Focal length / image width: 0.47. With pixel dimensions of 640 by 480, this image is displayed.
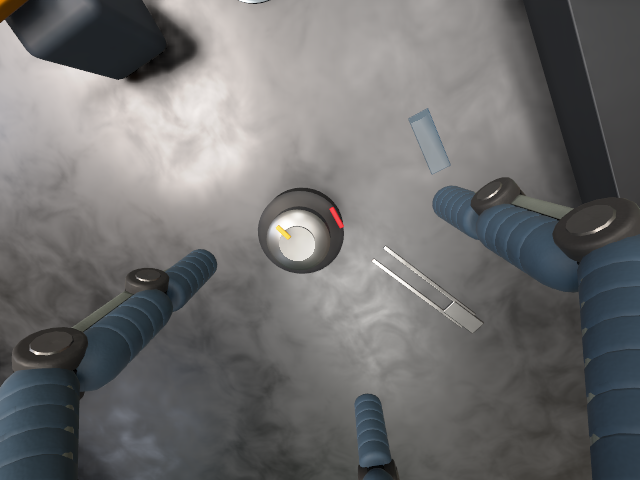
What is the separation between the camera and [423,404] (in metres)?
0.506

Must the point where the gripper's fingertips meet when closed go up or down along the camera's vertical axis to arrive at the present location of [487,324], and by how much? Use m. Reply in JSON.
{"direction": "down", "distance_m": 0.094}

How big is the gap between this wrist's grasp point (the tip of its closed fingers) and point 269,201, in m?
0.273

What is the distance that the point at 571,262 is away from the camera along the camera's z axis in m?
0.067

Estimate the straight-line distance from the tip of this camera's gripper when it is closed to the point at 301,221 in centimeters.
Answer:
20.0

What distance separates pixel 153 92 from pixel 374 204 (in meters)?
0.305

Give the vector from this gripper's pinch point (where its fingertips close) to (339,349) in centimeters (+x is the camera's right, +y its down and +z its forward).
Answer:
(2.1, 13.9, 31.6)

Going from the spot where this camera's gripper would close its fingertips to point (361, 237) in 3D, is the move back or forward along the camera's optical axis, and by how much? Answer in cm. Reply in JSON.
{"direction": "forward", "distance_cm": 25.9}

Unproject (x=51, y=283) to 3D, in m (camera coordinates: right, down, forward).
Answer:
(-0.403, 0.065, 0.467)

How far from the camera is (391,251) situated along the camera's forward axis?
0.424 m

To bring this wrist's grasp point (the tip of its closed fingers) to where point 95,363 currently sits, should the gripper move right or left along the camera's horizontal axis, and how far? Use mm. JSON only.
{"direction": "left", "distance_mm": 69}

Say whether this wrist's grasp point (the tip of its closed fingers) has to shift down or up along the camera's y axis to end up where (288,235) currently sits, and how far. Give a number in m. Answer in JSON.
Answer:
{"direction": "up", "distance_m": 0.035}

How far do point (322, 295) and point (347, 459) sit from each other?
1.073ft

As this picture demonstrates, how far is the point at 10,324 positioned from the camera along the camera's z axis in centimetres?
49.4

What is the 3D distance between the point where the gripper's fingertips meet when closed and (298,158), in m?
0.268

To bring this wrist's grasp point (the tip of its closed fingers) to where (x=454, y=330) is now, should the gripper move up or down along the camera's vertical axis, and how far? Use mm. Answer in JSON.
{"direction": "down", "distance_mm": 104}

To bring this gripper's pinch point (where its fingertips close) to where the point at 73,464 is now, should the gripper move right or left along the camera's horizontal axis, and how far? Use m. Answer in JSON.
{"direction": "left", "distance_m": 0.058}

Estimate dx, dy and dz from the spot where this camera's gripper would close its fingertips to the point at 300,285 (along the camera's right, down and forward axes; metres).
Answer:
(-0.038, 0.036, 0.285)

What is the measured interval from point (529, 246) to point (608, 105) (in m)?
0.354

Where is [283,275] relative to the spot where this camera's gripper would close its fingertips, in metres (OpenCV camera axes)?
(-0.062, 0.021, 0.281)
